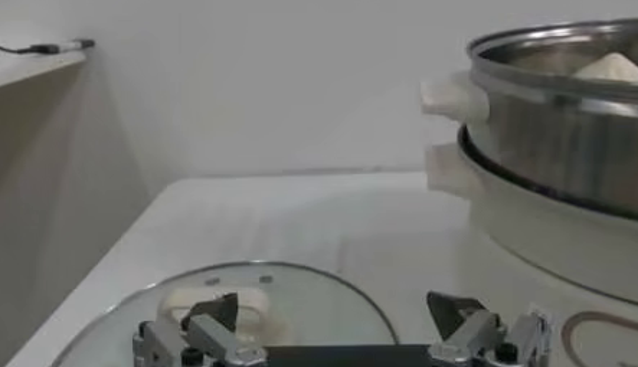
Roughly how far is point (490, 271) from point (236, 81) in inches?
18.22

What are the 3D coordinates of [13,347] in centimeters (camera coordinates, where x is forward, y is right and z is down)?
(91.1, -60.4, 32.4)

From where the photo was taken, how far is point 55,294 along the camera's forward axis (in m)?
0.853

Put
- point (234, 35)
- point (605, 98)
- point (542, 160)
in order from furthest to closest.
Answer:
point (234, 35) → point (542, 160) → point (605, 98)

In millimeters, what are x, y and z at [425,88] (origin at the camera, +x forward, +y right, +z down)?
(369, 82, -73)

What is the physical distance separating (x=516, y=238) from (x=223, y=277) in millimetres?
284

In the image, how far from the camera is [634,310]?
282 mm

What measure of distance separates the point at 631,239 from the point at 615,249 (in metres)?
0.011

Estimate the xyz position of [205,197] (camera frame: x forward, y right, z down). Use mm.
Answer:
(680, -164, 21)

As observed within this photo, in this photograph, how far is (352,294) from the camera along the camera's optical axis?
44.4 cm

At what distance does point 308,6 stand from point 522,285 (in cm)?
46.3

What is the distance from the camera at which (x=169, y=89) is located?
27.54 inches

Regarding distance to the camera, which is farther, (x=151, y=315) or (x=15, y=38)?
(x=15, y=38)

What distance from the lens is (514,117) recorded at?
303mm

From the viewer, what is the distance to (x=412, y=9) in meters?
0.632

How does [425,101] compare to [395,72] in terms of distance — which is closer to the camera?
[425,101]

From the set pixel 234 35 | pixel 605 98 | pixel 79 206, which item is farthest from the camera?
pixel 79 206

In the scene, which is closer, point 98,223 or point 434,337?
point 434,337

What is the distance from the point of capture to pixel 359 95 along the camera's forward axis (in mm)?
683

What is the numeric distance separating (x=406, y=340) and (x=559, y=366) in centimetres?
11.6

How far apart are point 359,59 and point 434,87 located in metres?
0.315

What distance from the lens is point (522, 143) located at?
30.2cm

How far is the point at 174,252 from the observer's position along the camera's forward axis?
1.796ft
